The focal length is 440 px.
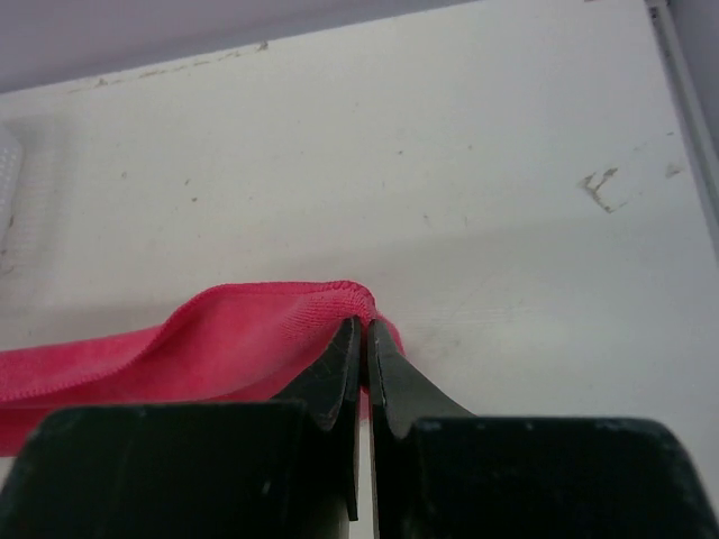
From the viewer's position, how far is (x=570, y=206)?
0.442 meters

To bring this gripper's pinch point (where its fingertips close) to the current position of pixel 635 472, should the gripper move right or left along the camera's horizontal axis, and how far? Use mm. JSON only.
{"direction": "right", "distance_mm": 20}

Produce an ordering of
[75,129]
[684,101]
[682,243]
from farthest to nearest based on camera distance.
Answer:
[75,129] > [684,101] > [682,243]

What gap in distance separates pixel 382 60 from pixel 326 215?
20.2cm

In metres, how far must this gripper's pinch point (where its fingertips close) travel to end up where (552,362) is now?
0.318

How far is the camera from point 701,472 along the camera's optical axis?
368mm

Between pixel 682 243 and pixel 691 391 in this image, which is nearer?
pixel 691 391

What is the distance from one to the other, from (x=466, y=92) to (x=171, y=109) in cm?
36.6

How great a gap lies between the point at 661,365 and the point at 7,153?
779 mm

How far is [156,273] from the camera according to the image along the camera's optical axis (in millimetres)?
504

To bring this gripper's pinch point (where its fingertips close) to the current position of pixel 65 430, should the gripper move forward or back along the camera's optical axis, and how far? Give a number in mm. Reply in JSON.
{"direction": "back", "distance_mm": 117}

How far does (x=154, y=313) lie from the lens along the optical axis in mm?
492

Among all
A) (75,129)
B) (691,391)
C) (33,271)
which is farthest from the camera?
(75,129)

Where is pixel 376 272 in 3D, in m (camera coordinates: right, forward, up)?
(0.009, 0.460, 0.004)

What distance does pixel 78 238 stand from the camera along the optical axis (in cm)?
53.4

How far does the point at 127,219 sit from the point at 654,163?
1.921 ft

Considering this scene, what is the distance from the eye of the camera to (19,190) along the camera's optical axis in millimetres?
568

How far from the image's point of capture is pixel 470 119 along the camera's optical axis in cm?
48.3

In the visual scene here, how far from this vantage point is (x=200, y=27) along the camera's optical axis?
55.2 cm

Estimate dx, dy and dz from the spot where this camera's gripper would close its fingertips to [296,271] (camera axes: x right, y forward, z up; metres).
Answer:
(-0.076, 0.326, 0.024)

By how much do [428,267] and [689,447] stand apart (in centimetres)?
27.5

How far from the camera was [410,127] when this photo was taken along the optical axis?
19.40 inches

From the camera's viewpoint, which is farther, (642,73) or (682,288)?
(642,73)

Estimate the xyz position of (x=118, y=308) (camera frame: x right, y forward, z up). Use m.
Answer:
(-0.286, 0.502, -0.036)

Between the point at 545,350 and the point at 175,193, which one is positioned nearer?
the point at 545,350

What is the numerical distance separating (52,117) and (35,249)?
188 millimetres

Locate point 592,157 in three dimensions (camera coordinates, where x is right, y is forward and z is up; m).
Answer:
(0.230, 0.450, 0.122)
